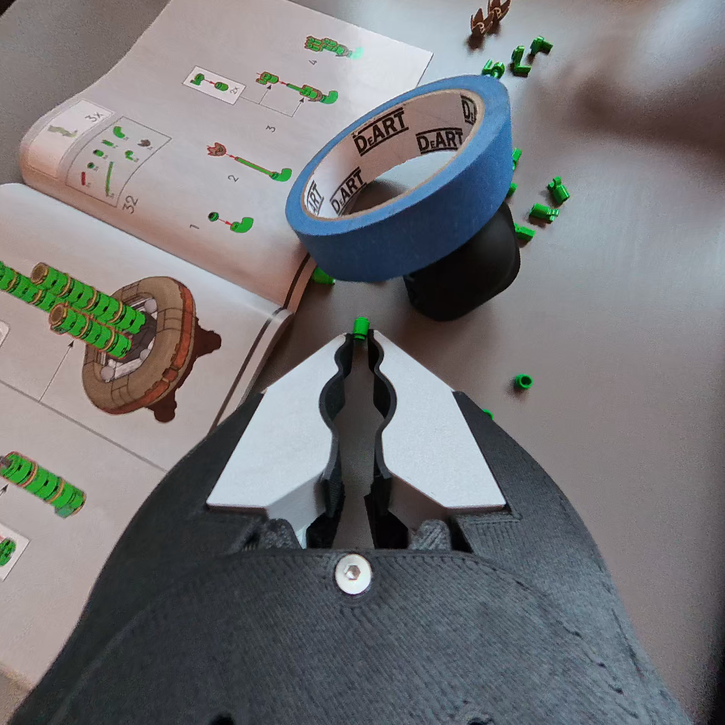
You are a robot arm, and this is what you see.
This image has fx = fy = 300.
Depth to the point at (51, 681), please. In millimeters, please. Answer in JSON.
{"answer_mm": 43}
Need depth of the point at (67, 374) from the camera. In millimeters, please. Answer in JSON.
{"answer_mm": 152}
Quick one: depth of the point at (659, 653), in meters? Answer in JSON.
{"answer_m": 0.132}
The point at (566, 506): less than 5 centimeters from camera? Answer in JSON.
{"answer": false}
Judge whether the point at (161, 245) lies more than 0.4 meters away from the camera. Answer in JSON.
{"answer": false}
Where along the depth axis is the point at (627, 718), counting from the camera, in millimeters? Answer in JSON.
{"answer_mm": 37}
